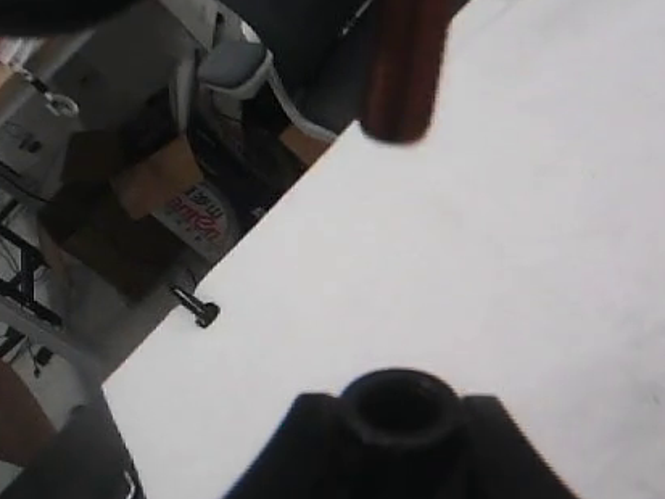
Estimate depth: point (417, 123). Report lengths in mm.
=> Point (417, 123) sits about 93 millimeters away.
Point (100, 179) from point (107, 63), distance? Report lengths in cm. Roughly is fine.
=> It's about 60 centimeters.
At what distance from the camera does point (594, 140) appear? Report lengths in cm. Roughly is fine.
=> It's roughly 52 centimeters from the lens.
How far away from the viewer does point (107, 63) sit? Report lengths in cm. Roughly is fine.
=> Its depth is about 253 centimeters.
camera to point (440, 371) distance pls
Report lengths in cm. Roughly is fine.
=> The depth is 49 centimeters.
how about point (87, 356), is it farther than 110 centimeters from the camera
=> yes
